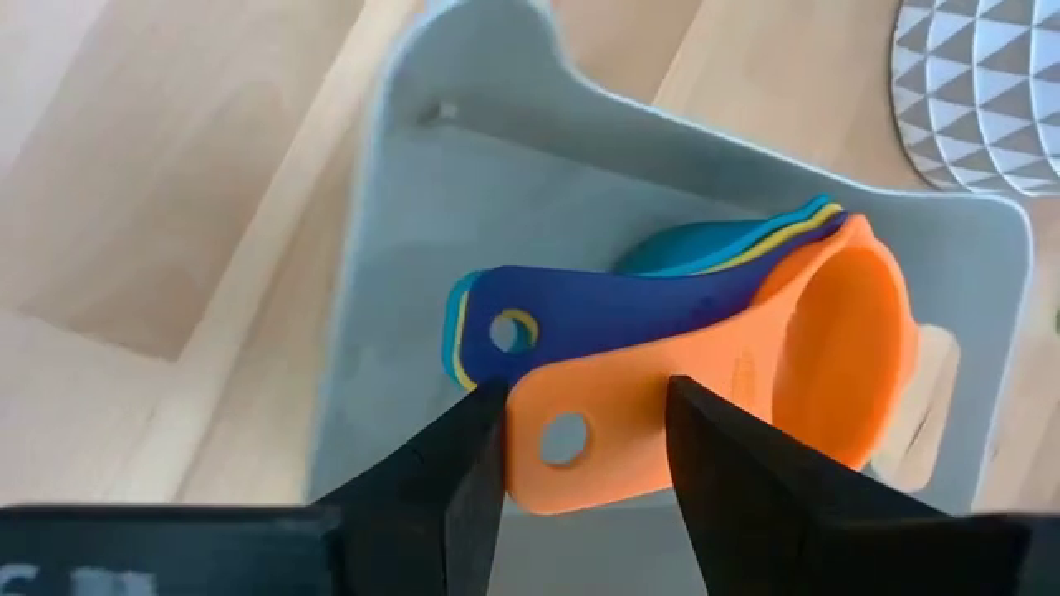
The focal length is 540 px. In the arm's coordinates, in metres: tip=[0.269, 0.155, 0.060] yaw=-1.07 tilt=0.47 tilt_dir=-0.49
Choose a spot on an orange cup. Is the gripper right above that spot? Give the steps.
Orange cup: at (807, 358)
Where the gripper would land: (584, 396)
Gap right in the picture ~ 0.071 m
Gap up in the picture ~ 0.001 m
Picture right, in the arm's axes = (cos(yaw), sin(yaw)) = (cos(-1.07), sin(-1.07)) = (0.480, -0.877)
Picture up, in the arm's axes = (-sin(yaw), cos(yaw)) = (0.877, 0.480)
Move = gap right * picture right + gap up * picture up = 0.071 * (0.480, -0.877) + 0.001 * (0.877, 0.480) = (0.035, -0.062) m
Target = tip + move = (0.269, 0.155) + (0.035, -0.062) = (0.304, 0.093) m
Distance to move = sqrt(0.035**2 + (-0.062)**2) = 0.071 m
Lined up (within 0.02 m)? 0.071 >= 0.02, so no
